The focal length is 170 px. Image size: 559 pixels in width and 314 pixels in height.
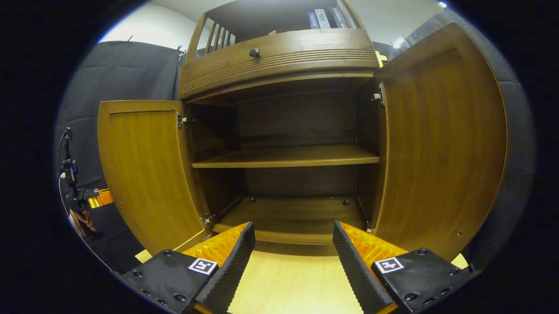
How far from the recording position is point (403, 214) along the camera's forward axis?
0.643 ft

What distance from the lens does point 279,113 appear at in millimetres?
646

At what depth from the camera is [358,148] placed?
43.8 cm

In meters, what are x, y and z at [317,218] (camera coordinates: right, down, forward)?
(0.134, 0.254, 0.532)

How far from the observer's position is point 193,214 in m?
0.413

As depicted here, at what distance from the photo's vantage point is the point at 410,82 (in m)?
0.145

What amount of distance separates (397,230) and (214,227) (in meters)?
0.534

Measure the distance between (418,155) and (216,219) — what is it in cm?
60.8

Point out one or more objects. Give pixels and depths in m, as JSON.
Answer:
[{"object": "brown wooden shoe cabinet", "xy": [283, 62], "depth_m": 0.281}, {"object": "round knob", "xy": [254, 52], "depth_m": 0.277}]

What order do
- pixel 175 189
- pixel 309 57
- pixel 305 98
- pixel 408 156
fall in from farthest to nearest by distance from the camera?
pixel 305 98 → pixel 175 189 → pixel 309 57 → pixel 408 156

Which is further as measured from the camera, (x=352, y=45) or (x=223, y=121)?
(x=223, y=121)

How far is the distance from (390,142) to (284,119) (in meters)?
0.463

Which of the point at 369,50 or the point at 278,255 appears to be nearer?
the point at 369,50

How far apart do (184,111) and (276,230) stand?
19.68 inches

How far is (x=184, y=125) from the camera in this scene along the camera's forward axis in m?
0.394

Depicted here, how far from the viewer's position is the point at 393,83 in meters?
0.191

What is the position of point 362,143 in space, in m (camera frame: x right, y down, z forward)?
(0.275, -0.053, 0.485)

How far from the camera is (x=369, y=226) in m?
0.345
